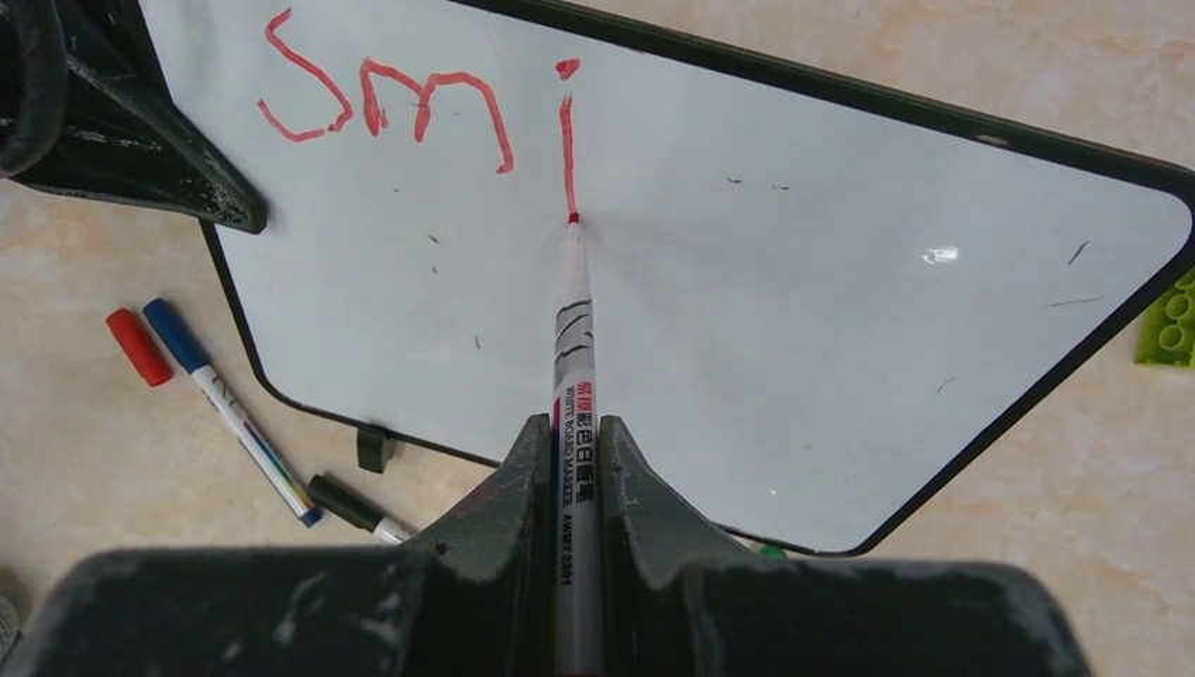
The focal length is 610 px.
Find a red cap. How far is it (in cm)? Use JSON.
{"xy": [126, 327], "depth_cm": 31.0}
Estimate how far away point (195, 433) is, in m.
0.321
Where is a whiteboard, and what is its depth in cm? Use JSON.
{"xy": [857, 267], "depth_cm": 18.3}
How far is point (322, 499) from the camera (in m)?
0.314
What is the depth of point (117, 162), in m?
0.196
